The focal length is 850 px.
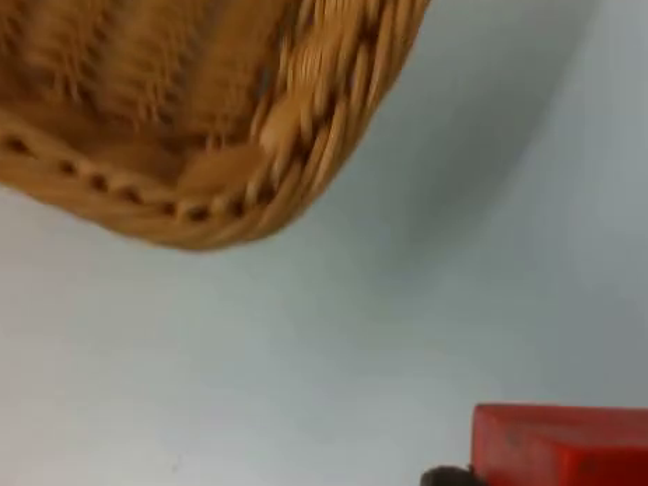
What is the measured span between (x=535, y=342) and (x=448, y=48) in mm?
93

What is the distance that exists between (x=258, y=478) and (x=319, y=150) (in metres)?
0.103

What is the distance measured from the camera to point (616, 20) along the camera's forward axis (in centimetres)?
27.0

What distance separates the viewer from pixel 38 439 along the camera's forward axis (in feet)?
0.791

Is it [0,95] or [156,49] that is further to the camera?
[156,49]

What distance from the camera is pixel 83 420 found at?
0.243m

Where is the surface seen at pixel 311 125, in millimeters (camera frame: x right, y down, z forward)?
(-3, -26, 193)

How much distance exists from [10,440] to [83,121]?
9.2cm

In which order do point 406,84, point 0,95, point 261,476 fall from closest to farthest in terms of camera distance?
point 0,95
point 261,476
point 406,84

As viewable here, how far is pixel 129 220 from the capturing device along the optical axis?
0.621ft

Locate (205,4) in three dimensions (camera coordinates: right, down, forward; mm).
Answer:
(-34, -68, 252)

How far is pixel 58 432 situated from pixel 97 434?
11mm

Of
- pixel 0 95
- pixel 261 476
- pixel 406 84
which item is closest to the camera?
pixel 0 95

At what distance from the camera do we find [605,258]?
0.845 feet

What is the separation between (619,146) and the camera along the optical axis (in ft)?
0.865

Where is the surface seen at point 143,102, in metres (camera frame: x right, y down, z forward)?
(-0.051, -0.040, 0.246)

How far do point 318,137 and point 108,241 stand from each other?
0.289 ft

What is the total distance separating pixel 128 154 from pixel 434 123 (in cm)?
9.7

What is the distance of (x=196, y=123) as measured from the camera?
0.246m

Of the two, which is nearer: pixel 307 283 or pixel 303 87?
pixel 303 87

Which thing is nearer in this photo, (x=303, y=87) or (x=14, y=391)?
(x=303, y=87)

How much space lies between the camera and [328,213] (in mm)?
256

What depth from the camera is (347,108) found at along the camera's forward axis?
194mm
